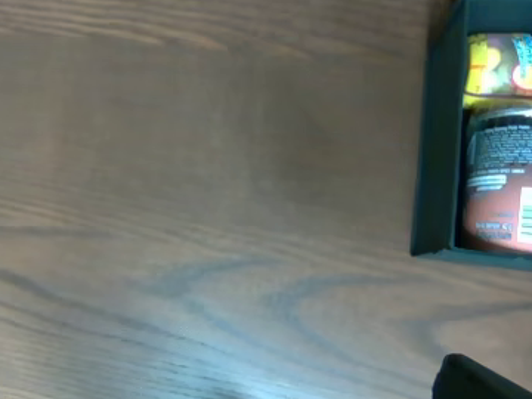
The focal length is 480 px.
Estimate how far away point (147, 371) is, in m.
0.403
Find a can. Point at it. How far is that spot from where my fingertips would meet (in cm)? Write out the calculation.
Where the fingertips would meet: at (202, 378), depth ≈ 9.5 cm
Can: at (517, 188), depth ≈ 32.0 cm
Forward = object depth - fingertip depth = 32.0 - 9.5 = 22.5 cm
Right of the fingertips ≈ 21.0 cm
Down from the fingertips ≈ -4.8 cm
Straight-line distance = √(forward² + right² + down²) = √(22.5² + 21.0² + (-4.8)²) = 31.1 cm
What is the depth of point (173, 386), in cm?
39.8
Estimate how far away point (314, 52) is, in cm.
42.5
